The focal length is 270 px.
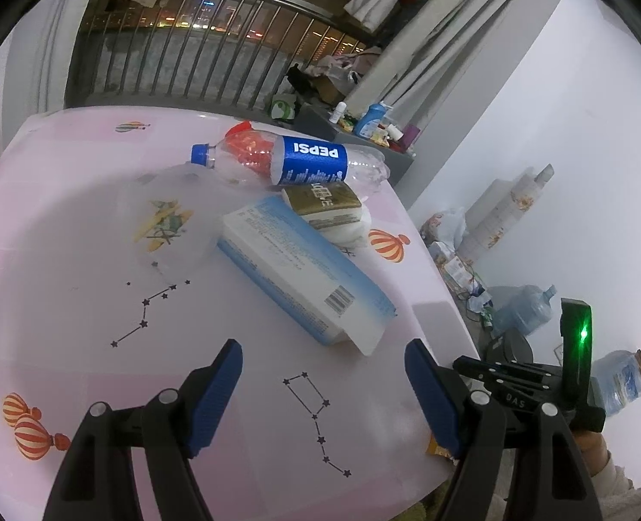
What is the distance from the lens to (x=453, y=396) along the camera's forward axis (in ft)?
0.227

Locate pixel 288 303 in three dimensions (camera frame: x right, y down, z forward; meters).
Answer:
(-0.025, 0.033, 0.200)

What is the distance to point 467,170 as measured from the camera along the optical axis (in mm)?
1327

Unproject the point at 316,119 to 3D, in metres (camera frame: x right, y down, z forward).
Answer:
(-0.019, -0.643, 1.087)

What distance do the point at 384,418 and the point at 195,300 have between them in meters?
0.169

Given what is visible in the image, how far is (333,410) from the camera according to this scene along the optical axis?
164 mm

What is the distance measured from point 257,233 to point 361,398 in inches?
6.03

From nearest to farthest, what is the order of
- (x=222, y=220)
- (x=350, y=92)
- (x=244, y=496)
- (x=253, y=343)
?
(x=244, y=496)
(x=253, y=343)
(x=222, y=220)
(x=350, y=92)

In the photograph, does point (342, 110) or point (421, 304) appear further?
point (342, 110)

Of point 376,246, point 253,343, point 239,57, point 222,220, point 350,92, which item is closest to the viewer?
point 253,343

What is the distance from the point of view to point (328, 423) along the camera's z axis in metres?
0.155

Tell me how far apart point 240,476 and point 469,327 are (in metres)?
1.373

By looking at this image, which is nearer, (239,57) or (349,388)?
(349,388)

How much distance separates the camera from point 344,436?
0.152 meters

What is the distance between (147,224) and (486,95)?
60.29 inches

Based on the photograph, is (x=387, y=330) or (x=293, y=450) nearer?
(x=293, y=450)

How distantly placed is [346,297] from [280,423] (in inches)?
4.17

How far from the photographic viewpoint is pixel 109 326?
129 mm

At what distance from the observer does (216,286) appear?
7.56 inches

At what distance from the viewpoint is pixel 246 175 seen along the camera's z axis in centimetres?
31.0

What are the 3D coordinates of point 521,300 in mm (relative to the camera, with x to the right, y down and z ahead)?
(1162, 206, 1192)

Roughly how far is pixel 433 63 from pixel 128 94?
7.250ft

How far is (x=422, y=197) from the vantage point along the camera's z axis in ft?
4.634
